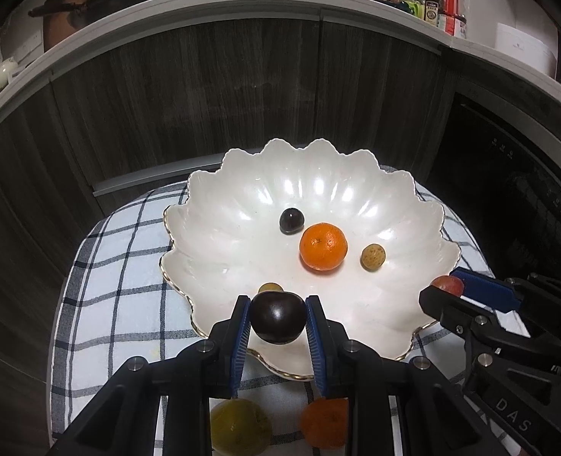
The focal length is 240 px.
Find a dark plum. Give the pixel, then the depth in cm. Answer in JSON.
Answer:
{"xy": [278, 317], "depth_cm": 10.2}

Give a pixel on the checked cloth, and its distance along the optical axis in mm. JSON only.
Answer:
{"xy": [120, 273], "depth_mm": 227}

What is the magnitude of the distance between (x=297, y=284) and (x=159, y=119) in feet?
1.452

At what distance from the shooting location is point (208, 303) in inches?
6.74

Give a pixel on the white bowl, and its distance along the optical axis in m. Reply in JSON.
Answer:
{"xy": [356, 197], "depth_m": 0.296}

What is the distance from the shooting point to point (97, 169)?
0.437m

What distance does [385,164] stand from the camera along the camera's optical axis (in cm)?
63.1

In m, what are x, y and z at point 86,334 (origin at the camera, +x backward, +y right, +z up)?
(-0.167, -0.210, -0.110)

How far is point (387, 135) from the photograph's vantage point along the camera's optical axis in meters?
0.562

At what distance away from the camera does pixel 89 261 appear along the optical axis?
0.767ft

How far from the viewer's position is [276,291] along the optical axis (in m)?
0.113

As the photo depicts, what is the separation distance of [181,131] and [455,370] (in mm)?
603

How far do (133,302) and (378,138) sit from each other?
0.640 m

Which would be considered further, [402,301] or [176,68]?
[176,68]

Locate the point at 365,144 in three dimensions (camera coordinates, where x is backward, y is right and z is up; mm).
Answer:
(-575, 228, 226)

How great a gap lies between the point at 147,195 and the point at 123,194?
262 millimetres

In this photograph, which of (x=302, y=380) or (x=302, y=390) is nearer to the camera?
(x=302, y=380)

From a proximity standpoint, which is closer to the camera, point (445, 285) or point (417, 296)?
point (445, 285)

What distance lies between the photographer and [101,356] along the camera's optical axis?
155 mm

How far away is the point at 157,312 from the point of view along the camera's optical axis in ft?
0.652
